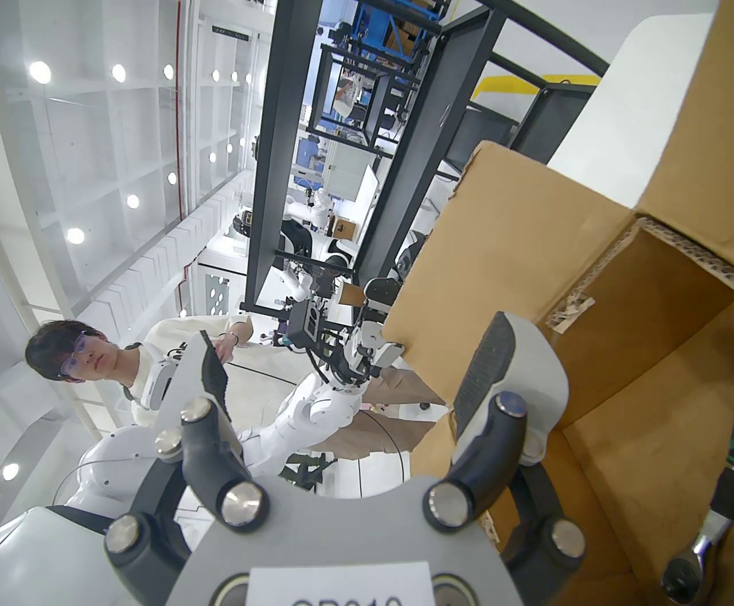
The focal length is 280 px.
Q: How far into the scene is the spot at pixel [179, 389], counting from the camera, in cm? Round it. Answer in a sentence.
A: The spot at pixel [179, 389] lies at roughly 9 cm from the camera.
Q: Which is further into the scene, the spot at pixel [297, 39] or the spot at pixel [117, 80]? Answer in a sentence.
A: Measured from the camera, the farther of the spot at pixel [297, 39] and the spot at pixel [117, 80] is the spot at pixel [117, 80].
Q: What's the depth of the spot at pixel [660, 392] in this frame, in cm? Round it. Answer in a sentence.
A: The image puts the spot at pixel [660, 392] at a depth of 23 cm.
Q: Between the spot at pixel [445, 307] and the spot at pixel [169, 492], which is nearer the lens? Answer in a sentence.
A: Comparing the spot at pixel [169, 492] with the spot at pixel [445, 307], the nearer to the camera is the spot at pixel [169, 492].
Q: Find the distance between the spot at pixel [558, 142] and the camera. Report lengths in cm. Round it. Answer in a sentence.
A: From the lens, the spot at pixel [558, 142] is about 67 cm away.
